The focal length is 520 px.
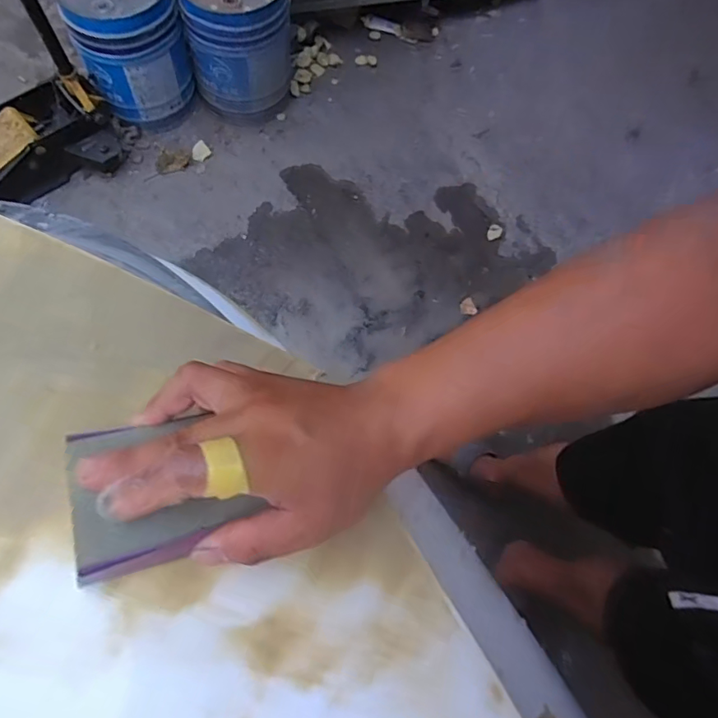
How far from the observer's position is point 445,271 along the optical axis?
51.55 inches

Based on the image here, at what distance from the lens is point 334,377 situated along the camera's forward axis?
3.801 feet

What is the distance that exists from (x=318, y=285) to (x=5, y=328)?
959 mm

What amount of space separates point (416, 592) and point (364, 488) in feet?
0.306

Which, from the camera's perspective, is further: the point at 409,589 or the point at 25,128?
the point at 25,128

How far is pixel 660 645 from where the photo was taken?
0.586 m

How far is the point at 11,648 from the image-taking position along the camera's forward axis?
23.1 cm

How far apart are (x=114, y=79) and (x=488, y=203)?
3.285 feet

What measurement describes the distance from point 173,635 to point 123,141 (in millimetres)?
1378

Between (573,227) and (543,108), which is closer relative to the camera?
(573,227)

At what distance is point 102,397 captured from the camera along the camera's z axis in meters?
0.301

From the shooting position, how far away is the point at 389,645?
0.287 m

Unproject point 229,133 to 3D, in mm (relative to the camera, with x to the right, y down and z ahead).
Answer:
(-354, -619, 1363)

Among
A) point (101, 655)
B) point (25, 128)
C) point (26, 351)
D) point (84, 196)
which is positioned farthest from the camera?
point (84, 196)

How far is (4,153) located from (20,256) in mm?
1067

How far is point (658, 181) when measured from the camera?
147.4 centimetres

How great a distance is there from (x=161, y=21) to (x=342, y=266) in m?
0.699

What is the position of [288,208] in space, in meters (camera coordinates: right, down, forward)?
(-0.186, -0.395, 1.323)

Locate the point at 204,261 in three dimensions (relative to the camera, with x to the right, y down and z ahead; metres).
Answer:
(-0.379, -0.239, 1.237)

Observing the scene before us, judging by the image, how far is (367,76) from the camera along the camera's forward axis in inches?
58.95

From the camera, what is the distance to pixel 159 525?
255 millimetres

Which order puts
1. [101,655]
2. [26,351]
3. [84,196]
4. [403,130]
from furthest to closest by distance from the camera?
[403,130], [84,196], [26,351], [101,655]
